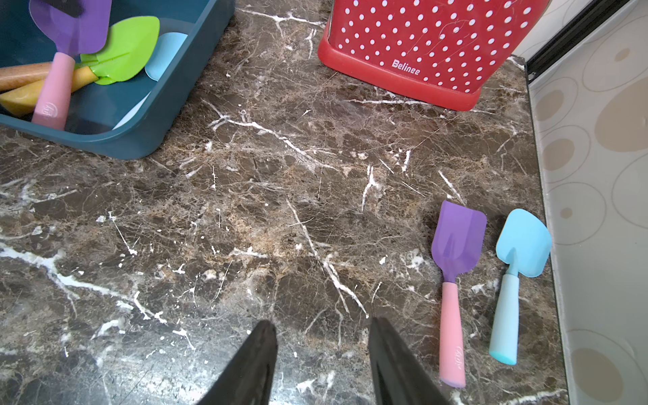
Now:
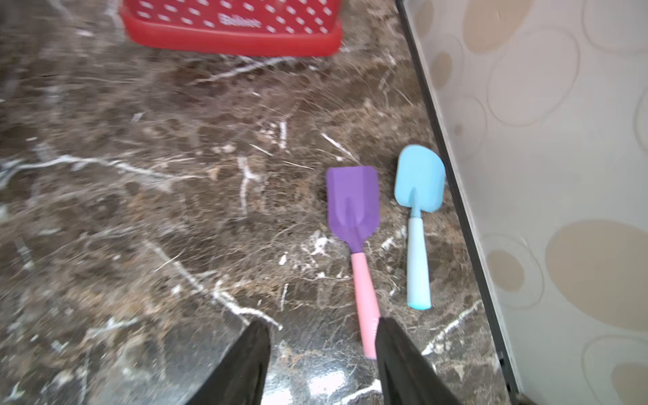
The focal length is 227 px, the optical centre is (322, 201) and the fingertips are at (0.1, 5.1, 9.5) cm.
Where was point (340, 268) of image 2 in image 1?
[429, 290]
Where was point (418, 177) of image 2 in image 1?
[522, 240]
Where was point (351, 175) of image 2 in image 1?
[461, 214]
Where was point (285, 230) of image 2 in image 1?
[390, 236]
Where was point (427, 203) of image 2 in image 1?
[526, 267]
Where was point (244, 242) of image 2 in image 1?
[356, 232]
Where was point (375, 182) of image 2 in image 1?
[482, 229]
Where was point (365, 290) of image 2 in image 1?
[452, 320]
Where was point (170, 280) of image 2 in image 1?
[296, 238]
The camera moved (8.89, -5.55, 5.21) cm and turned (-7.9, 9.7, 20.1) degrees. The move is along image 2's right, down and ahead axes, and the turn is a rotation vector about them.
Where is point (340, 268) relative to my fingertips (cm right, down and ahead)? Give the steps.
Match in image 1: (429, 290)
Lens distortion: small
With the camera's turn undone = (429, 290) rotated by (7.9, -9.7, -20.1) degrees = (399, 220)
Parallax in x = 399 - 340 = 59 px
Pixels from centre = 399 - 322 = 77 px
Depth = (focal length * move right - pixels from centre * move ahead) / parallax = (227 * 8.89 - 77 * 5.21) / 59 = (2018.03 - 401.17) / 59 = 1616.86 / 59 = 27.4 cm
Right of the camera ≈ 2.1 cm
Down from the camera ≈ 7.6 cm
From the fingertips = (right, down, depth) - fingertips = (2.1, 7.6, 27.4) - (0.1, 5.1, 9.5) = (2.0, 2.5, 17.9) cm
Would closing now pinch that exact spot? no
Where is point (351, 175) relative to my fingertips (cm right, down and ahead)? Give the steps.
Match in image 1: (461, 214)
Lens distortion: small
With the camera's turn undone = (461, 214) rotated by (7.9, -9.7, -20.1) degrees = (406, 144)
Parallax in x = 406 - 351 = 55 px
Pixels from centre = 406 - 322 = 84 px
Depth = (focal length * move right - pixels from centre * move ahead) / parallax = (227 * 8.89 - 84 * 5.21) / 55 = (2018.03 - 437.64) / 55 = 1580.39 / 55 = 28.7 cm
Right of the camera ≈ 3.6 cm
Down from the camera ≈ -3.1 cm
From the fingertips = (right, down, depth) - fingertips = (3.6, -3.1, 28.7) - (0.1, 5.1, 9.5) = (3.5, -8.2, 19.2) cm
Would closing now pinch that exact spot? no
